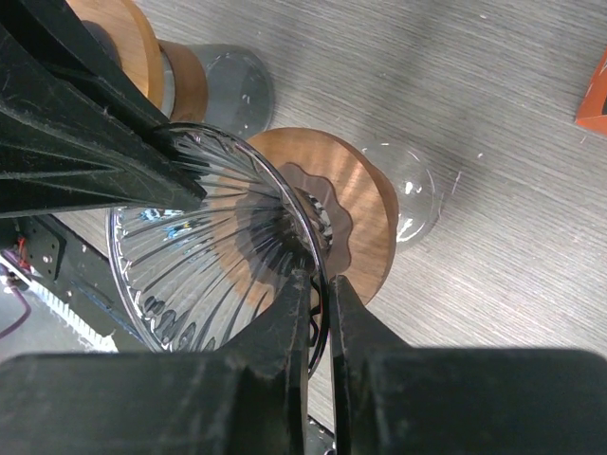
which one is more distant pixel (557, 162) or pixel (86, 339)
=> pixel (86, 339)
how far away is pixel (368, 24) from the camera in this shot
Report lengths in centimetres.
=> 30.0 cm
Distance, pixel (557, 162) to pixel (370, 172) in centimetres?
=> 16.1 cm
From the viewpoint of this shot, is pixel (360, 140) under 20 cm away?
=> no
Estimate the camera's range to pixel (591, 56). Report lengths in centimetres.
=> 23.7 cm
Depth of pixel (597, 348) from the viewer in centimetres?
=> 26.6 cm
